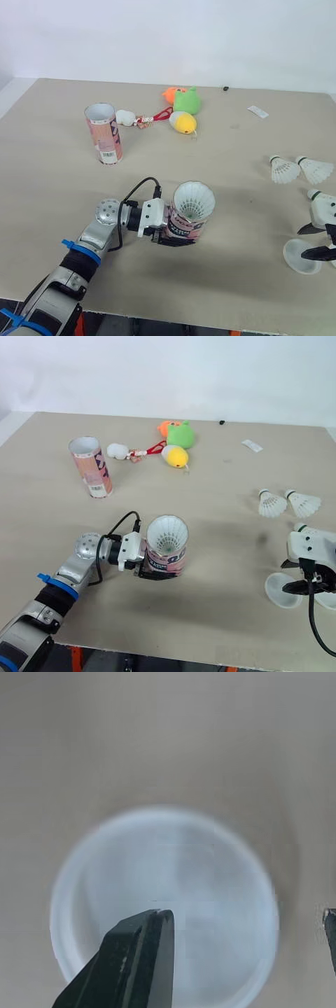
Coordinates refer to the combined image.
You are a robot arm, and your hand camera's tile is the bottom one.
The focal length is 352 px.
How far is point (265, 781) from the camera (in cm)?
11.2
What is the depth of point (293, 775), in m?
0.11
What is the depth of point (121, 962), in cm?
6.7
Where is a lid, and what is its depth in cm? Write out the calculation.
Position in the image: (204, 941)
Opposite edges: (66, 860), (269, 972)
Size in pixels = √((269 − 66)² + (972 − 860)²) = 232 px
True size ≈ 7.4 cm
Depth = focal length × true size / size in pixels = 352 × 7.4 / 232 = 11.2 cm
